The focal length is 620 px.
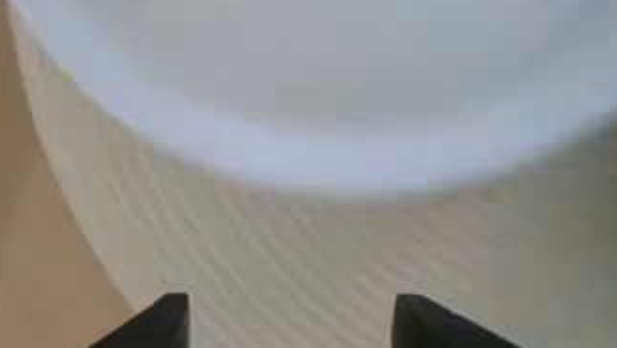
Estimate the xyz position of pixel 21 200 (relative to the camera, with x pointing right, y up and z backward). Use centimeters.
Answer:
(-8.4, -0.8, -17.0)

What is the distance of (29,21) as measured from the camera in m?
0.142

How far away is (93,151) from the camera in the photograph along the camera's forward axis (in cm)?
16.2

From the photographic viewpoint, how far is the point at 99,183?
163 mm

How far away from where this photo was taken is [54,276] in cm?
17.3

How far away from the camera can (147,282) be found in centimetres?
16.9

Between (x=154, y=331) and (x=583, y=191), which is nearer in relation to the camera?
(x=154, y=331)

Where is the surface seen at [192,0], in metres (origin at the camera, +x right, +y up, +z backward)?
(-0.030, 0.043, -0.155)

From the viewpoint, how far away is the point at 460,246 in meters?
0.170

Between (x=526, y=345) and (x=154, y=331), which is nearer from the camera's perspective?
(x=154, y=331)

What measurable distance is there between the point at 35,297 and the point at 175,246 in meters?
0.049

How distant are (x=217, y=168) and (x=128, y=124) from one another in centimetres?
2.4

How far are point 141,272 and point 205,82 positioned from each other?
57 mm

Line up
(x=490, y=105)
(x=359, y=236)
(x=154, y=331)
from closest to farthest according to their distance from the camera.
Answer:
(x=154, y=331) → (x=490, y=105) → (x=359, y=236)

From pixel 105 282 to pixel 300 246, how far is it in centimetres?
5.8

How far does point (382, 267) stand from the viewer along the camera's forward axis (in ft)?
0.557

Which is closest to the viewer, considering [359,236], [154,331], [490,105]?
[154,331]

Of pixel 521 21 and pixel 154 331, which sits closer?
pixel 154 331

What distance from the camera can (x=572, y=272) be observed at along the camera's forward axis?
0.560ft

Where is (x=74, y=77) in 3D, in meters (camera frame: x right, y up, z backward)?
(-0.056, 0.023, -0.142)

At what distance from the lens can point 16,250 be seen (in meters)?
0.172

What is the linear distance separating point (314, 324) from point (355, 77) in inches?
2.68

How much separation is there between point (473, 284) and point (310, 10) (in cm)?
8.4
